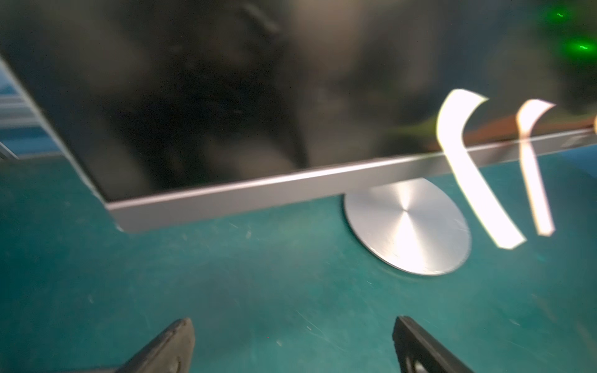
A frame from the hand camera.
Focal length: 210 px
Prompt: quick check: the round brushed grey disc left or right of the tool tip
Response: right

Prompt: Along the approach vector, what's the offset from the TCP to the round brushed grey disc? Answer in millimetres. Leave out the unit.
Response: 209

